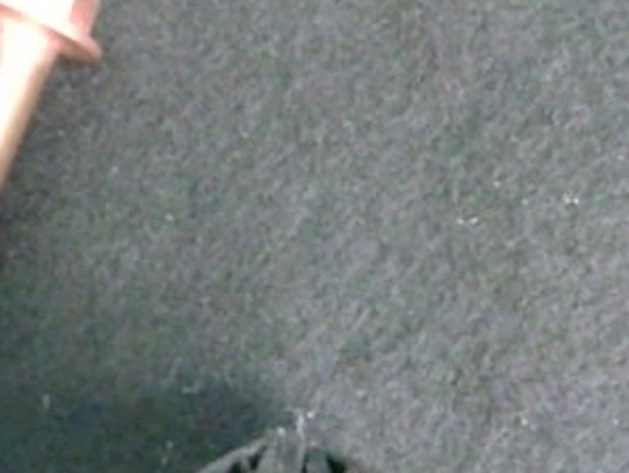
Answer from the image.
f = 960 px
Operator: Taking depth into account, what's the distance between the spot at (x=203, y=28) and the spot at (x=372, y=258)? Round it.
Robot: 4 cm
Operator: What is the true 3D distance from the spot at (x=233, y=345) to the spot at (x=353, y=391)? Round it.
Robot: 2 cm
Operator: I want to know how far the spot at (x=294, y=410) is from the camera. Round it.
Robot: 14 cm
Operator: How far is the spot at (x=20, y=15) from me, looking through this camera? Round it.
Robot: 14 cm
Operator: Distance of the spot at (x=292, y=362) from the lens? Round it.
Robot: 14 cm
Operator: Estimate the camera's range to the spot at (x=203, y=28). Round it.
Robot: 15 cm
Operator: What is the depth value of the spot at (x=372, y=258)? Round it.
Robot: 14 cm
